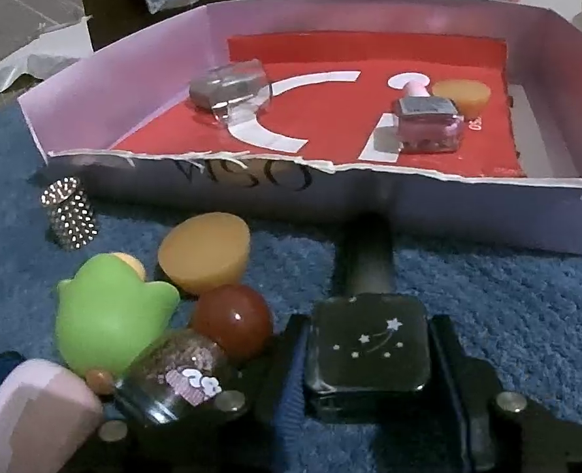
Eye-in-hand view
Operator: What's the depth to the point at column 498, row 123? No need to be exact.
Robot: Approximately 22 cm.
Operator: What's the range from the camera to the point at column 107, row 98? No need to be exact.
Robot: Approximately 26 cm.
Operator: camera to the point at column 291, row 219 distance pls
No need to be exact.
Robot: Approximately 17 cm.
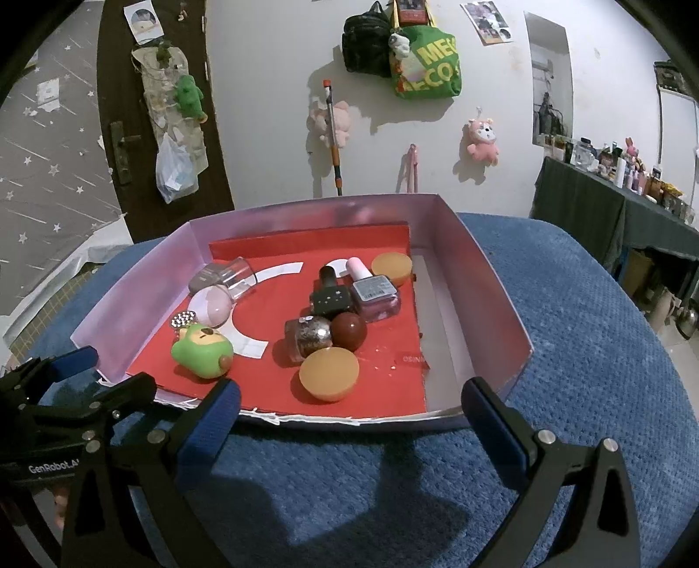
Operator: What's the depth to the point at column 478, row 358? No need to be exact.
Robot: Approximately 16 cm.
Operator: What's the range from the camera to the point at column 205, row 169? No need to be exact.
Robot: Approximately 113 cm.
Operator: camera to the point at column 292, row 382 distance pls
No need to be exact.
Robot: Approximately 18 cm.
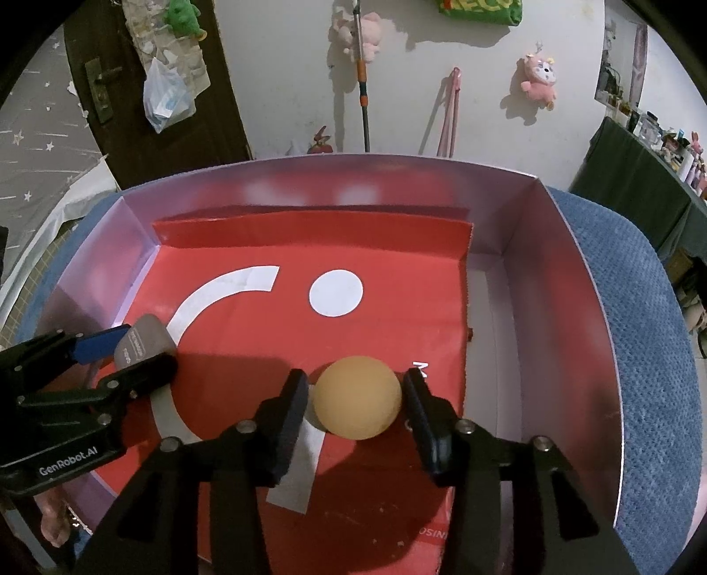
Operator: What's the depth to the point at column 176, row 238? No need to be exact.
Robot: Approximately 19 cm.
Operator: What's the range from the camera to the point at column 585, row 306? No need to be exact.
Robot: Approximately 8 cm.
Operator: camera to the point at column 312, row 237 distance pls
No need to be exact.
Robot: Approximately 17 cm.
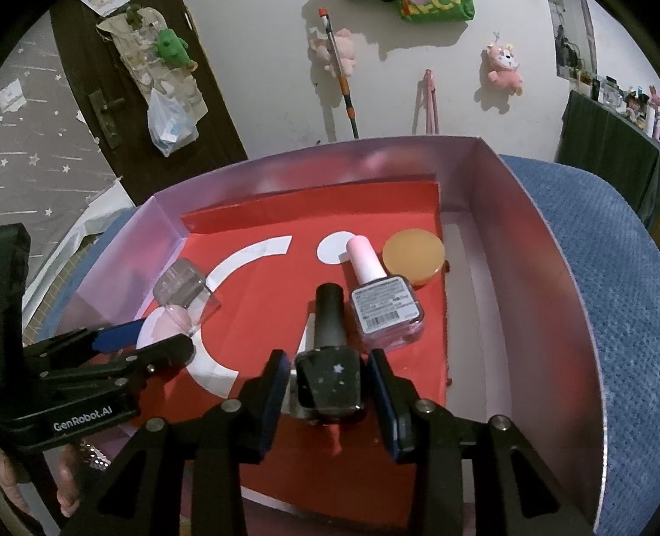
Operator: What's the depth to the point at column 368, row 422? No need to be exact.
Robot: Approximately 11 cm.
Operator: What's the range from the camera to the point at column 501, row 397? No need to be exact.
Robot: Approximately 10 cm.
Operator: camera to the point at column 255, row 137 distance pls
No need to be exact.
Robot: Approximately 136 cm.
